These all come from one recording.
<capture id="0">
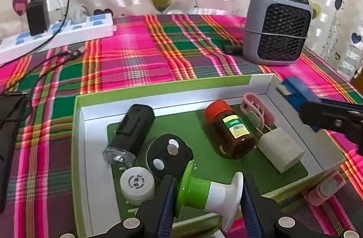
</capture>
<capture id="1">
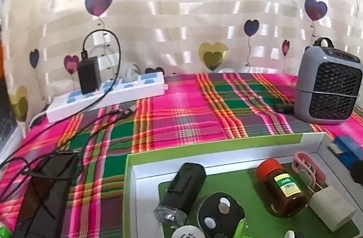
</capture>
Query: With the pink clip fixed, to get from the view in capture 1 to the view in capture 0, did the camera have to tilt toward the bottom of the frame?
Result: yes
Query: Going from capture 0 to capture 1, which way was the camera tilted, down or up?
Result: up
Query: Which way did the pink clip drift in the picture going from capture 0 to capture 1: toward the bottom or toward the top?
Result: toward the bottom
